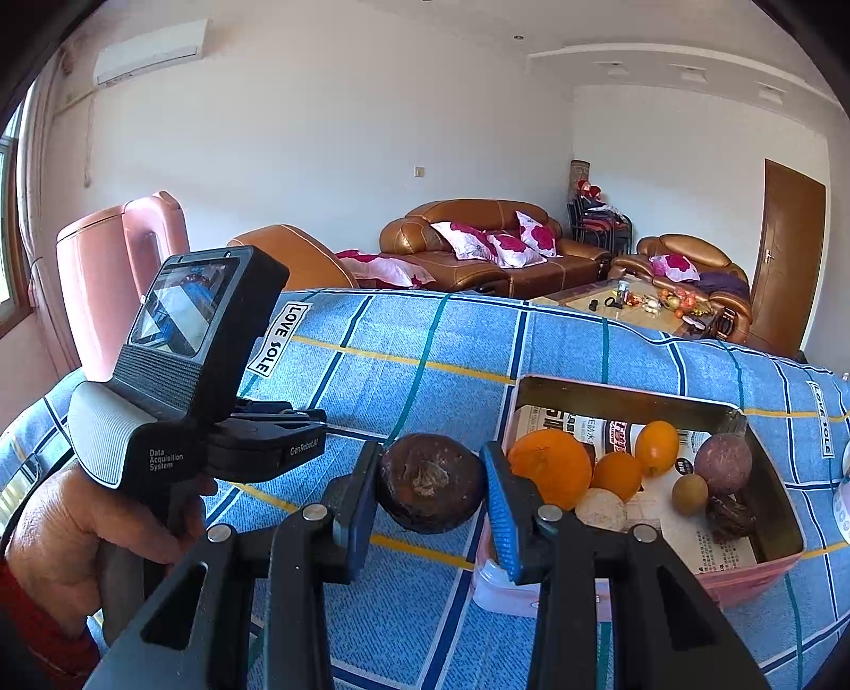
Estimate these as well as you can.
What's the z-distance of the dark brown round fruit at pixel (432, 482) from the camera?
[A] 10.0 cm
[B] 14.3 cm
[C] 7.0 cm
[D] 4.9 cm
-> A
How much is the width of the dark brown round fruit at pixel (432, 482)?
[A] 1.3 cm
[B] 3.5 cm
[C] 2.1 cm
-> B
